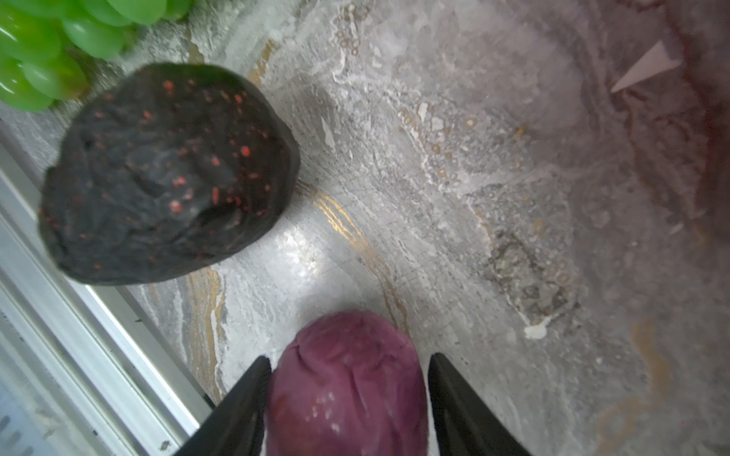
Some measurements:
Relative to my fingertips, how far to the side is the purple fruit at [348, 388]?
Right: 1 mm

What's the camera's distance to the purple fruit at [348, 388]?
72 mm

